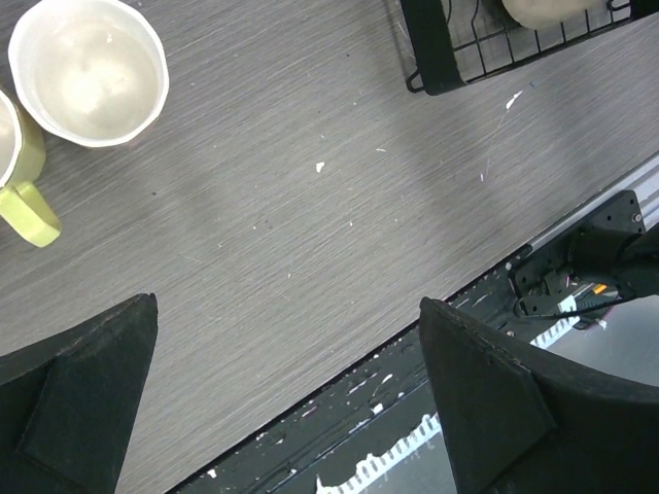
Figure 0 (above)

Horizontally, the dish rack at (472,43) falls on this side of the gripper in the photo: right
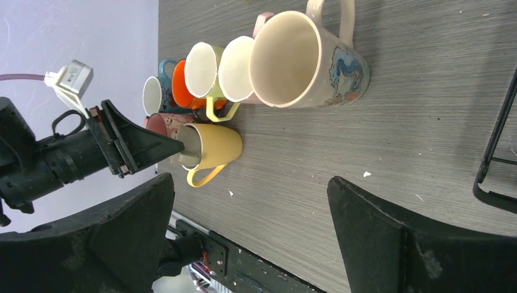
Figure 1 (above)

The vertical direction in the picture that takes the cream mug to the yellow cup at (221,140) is down.
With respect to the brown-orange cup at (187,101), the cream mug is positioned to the right in the frame.
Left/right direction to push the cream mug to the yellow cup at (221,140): left.
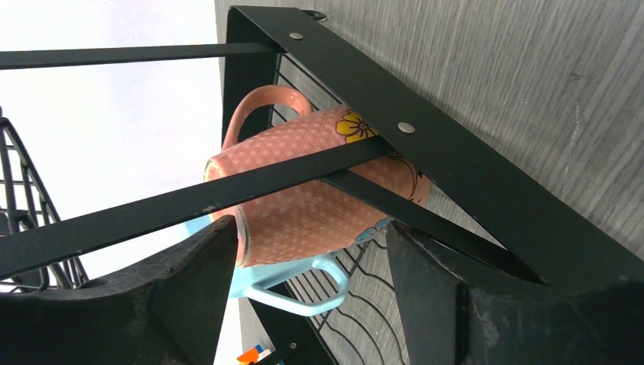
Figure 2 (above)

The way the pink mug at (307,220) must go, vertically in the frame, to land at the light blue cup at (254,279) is down.
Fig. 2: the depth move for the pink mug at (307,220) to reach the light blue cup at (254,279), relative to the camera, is farther
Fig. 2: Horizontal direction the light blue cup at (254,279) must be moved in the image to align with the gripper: right.
